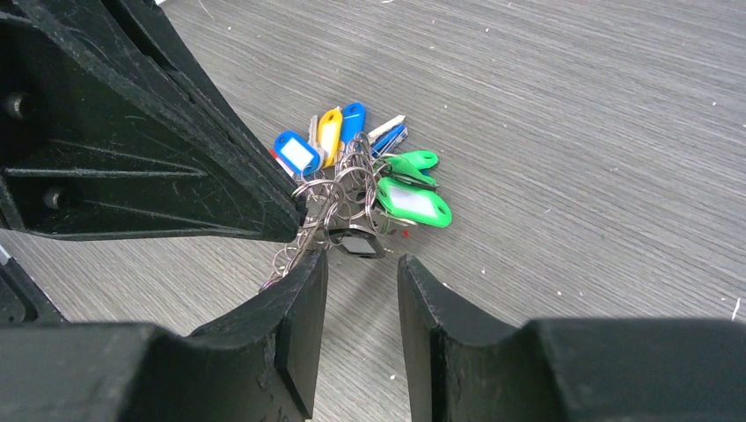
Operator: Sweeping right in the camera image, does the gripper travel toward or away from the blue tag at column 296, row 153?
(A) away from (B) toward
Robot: (A) away from
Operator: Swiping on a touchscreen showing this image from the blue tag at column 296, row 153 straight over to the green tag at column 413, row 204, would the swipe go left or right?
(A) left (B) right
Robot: (B) right
